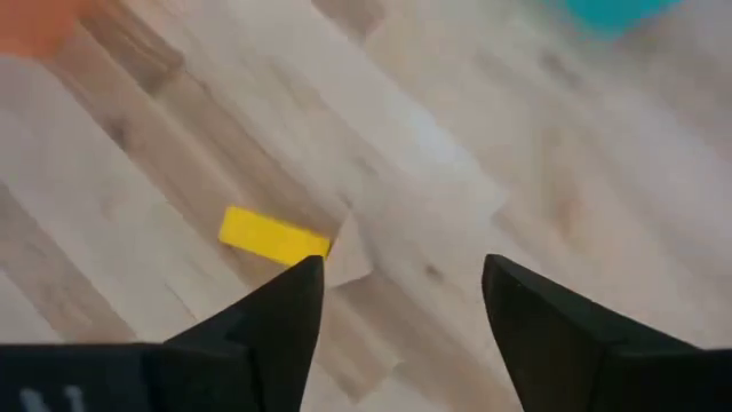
Input: Is the bar at 272,235 positioned to the left or right of the gripper in this frame? Tell me briefly.
Output: Left, judging by the image.
